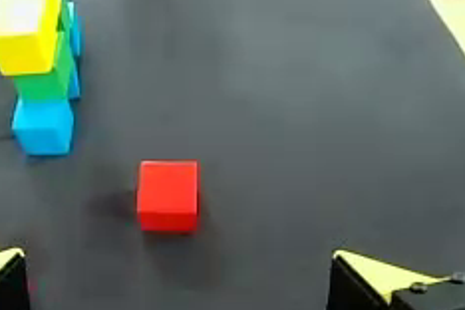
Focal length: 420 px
Reading the image line by line, starting at the top like a page of text, which of the yellow cube near (22,26) or the blue cube near (40,124) comes later?
the blue cube
If this photo were flipped upside down, would the yellow cube near (22,26) appear above the solid red cube near (167,183)?
no
As the camera sees it, on which side, left or right, is the blue cube near (40,124) free to be touched without a sideways swipe also catching the solid red cube near (167,183)?
left
If I tell someone standing where the camera is to look left of the blue cube near (40,124) to find the solid red cube near (167,183), is that correct advice?
no
